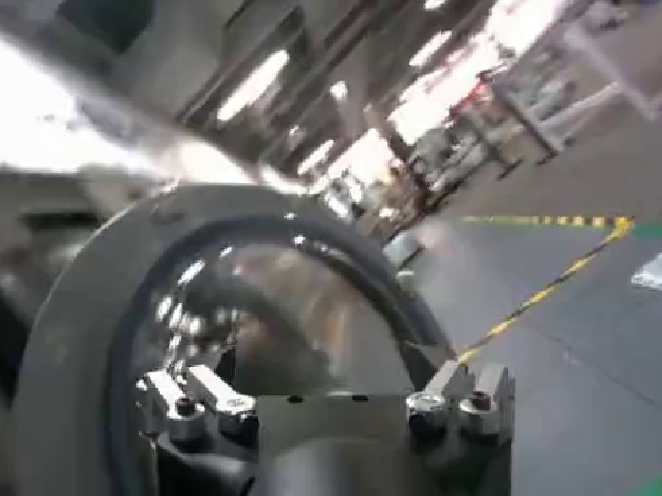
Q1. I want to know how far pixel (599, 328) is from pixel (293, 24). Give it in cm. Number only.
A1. 621.4

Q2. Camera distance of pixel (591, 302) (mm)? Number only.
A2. 1444

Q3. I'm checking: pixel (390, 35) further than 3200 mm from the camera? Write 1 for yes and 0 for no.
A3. 1

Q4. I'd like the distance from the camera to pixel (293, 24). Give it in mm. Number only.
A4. 6326

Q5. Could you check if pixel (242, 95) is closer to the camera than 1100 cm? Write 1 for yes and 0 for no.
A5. 1

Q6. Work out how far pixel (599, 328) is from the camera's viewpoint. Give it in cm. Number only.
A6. 128.5

